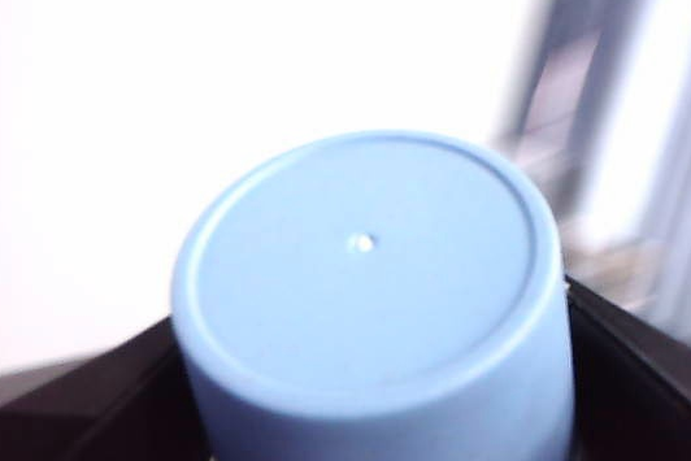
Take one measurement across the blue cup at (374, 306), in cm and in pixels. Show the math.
Actual size ≈ 5.7 cm
Opposite edges: (172, 306), (565, 306)
Size in the image = 565 - 172 = 393 px
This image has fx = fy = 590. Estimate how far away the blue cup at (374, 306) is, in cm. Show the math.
Depth = focal length × actual size / size in the image = 590 × 5.7 / 393 = 8.6 cm
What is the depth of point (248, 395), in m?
0.07
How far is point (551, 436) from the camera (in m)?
0.09
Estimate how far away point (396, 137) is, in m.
0.10
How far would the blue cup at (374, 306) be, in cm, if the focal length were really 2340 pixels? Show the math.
Depth = focal length × actual size / size in the image = 2340 × 5.7 / 393 = 33.9 cm
